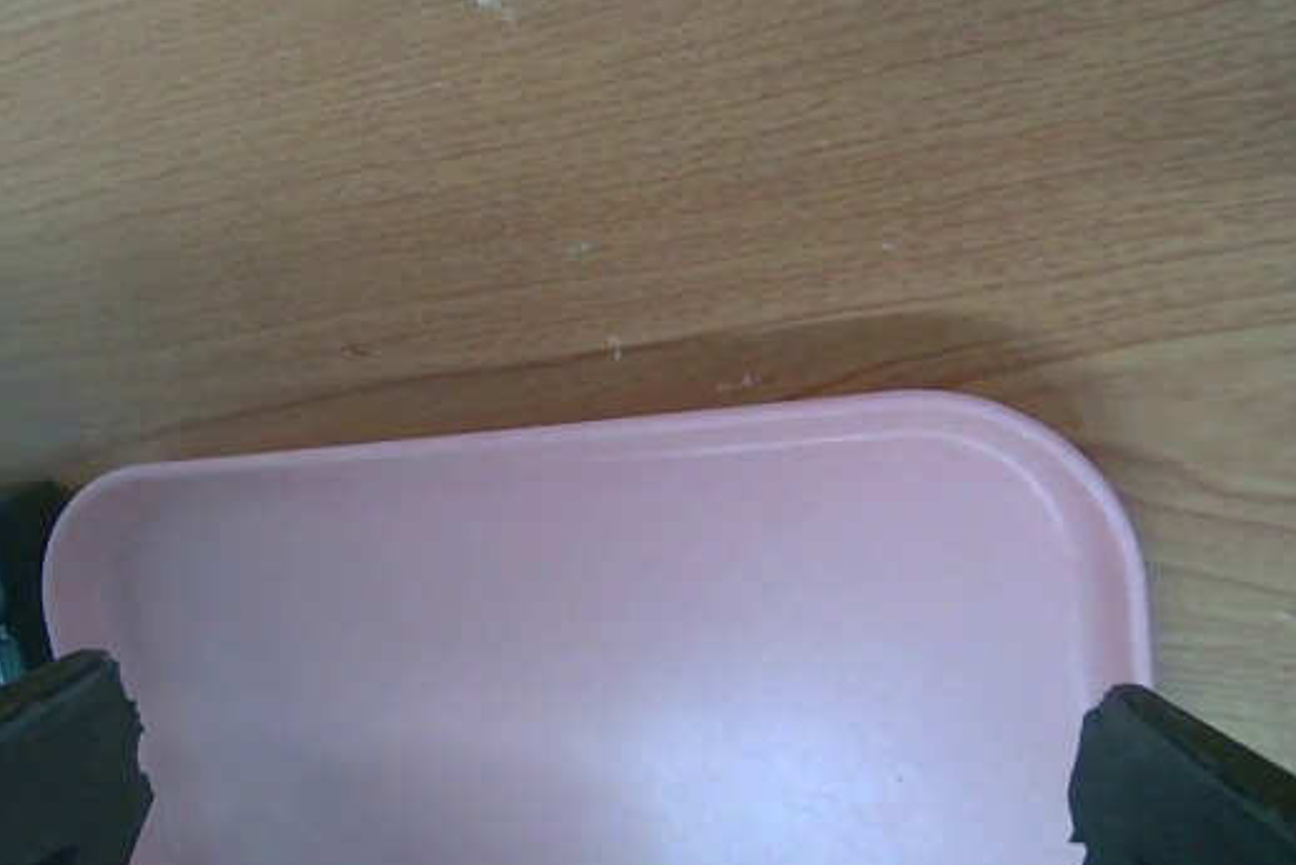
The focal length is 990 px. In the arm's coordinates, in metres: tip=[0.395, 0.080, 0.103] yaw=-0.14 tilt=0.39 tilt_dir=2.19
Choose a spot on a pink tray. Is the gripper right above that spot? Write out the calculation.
Pink tray: at (688, 695)
Where the gripper would land: (752, 484)
Error right in the image ≈ -0.011 m
Error up in the image ≈ -0.044 m
Image right, in the arm's axes = (cos(yaw), sin(yaw)) = (cos(-0.14), sin(-0.14)) = (0.990, -0.140)
Image up, in the arm's axes = (-sin(yaw), cos(yaw)) = (0.140, 0.990)
Move = error right × image right + error up × image up = -0.011 × (0.990, -0.140) + (-0.044) × (0.140, 0.990) = (-0.017, -0.042) m
Goal = tip + move = (0.395, 0.080) + (-0.017, -0.042) = (0.378, 0.038) m
Distance to move = √((-0.017)² + (-0.042)²) = 0.045 m
Lined up (within 0.02 m)? 0.045 ≥ 0.02, so no
